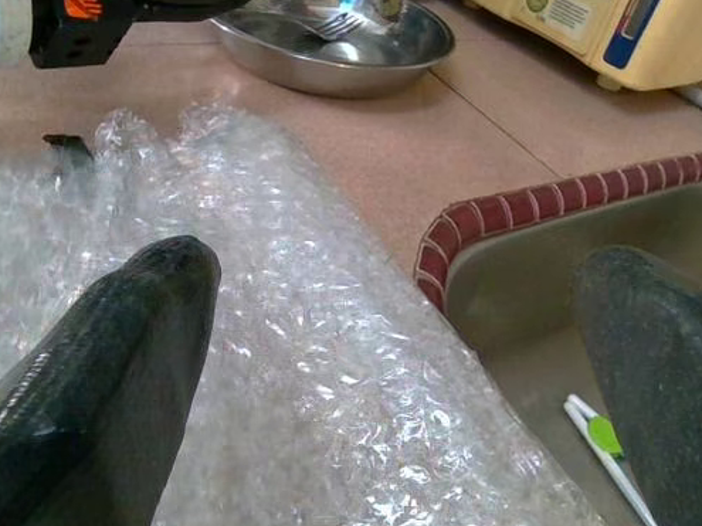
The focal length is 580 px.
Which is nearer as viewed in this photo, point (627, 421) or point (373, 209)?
point (627, 421)

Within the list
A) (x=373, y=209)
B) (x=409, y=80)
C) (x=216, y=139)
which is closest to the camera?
(x=216, y=139)

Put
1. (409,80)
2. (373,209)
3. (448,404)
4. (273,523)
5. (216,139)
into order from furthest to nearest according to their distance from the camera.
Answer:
(409,80) → (373,209) → (216,139) → (448,404) → (273,523)

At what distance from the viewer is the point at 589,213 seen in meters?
0.310

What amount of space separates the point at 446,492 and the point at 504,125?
26.6 centimetres

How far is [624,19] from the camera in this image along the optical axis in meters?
0.355

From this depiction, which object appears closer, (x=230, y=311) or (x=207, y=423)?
(x=207, y=423)

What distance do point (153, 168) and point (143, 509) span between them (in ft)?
0.476

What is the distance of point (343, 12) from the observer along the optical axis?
1.256 feet

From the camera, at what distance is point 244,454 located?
0.129 meters

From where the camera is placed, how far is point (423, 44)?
35.5 cm

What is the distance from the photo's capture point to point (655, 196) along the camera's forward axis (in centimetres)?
34.1

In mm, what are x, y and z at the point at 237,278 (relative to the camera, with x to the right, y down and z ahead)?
(-33, 4, 164)

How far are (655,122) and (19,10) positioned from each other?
38.4cm

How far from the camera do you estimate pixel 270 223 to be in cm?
17.8

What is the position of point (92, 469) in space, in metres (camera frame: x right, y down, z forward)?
(-0.027, 0.022, 0.060)

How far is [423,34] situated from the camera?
1.180ft

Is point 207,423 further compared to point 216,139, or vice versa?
point 216,139

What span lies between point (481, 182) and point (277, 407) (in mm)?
190

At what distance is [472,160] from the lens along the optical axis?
0.998 ft

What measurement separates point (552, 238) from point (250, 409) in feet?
0.715

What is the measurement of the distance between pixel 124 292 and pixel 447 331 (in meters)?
0.101

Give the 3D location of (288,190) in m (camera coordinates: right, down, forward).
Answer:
(-0.021, -0.024, 0.187)
